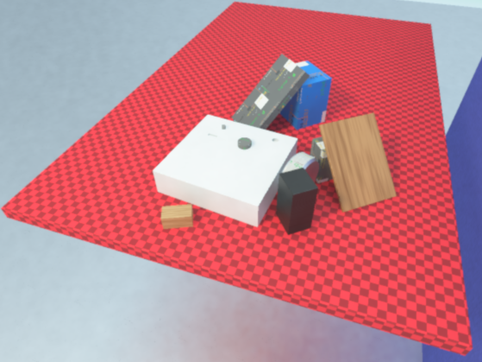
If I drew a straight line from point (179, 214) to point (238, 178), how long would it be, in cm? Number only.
12

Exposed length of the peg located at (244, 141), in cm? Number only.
1

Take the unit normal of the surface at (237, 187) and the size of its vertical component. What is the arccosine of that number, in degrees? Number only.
0

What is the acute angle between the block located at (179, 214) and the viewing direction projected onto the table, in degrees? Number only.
86

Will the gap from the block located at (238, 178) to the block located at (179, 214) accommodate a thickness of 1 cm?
Yep

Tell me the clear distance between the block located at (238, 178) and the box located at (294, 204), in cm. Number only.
2

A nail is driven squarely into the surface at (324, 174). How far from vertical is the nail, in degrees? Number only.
90

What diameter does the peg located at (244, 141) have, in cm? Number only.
3

